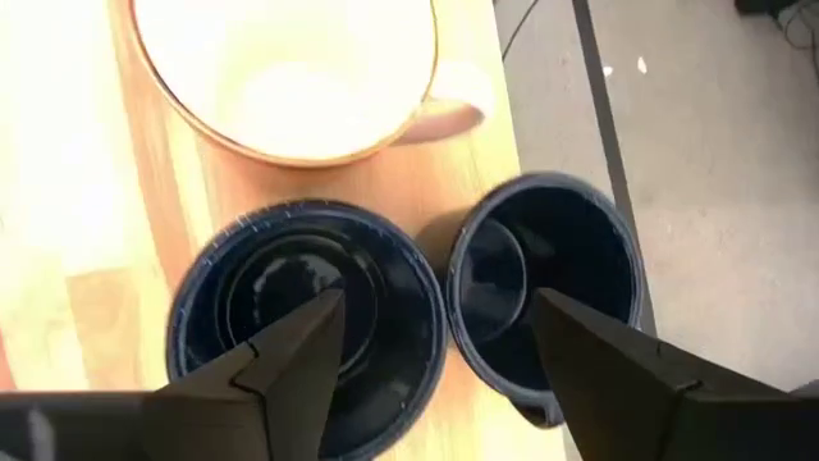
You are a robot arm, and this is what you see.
Figure out the three-component gripper-frame offset to the mug at [314, 82]. I need it in cm. Count left and down and forward as positive.
Answer: +4, -5, +4
Please say if the cup at [544, 234] is on the left or right of the tool.
Answer: right
What's the along-axis gap between the gripper tips and the cup at [544, 234], in cm?
Answer: 14
